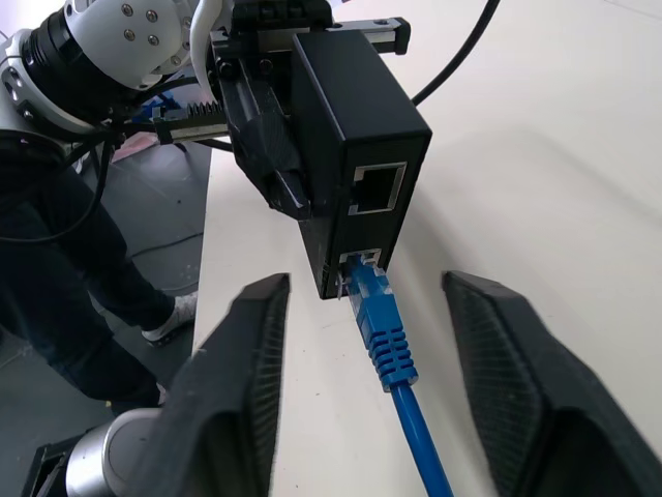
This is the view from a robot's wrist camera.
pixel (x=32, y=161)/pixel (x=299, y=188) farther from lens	Pixel (x=32, y=161)
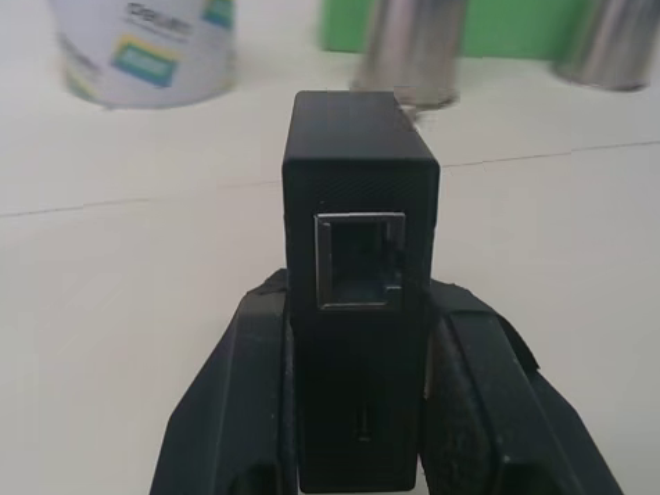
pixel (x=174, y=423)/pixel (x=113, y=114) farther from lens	Pixel (x=113, y=114)
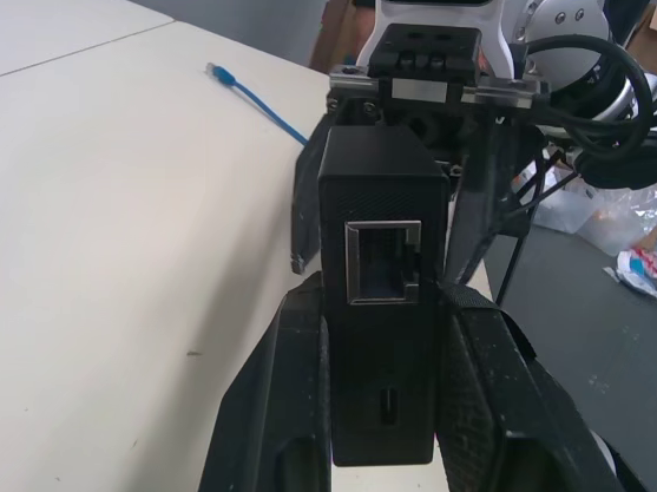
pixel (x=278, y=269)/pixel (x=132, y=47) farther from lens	Pixel (x=132, y=47)
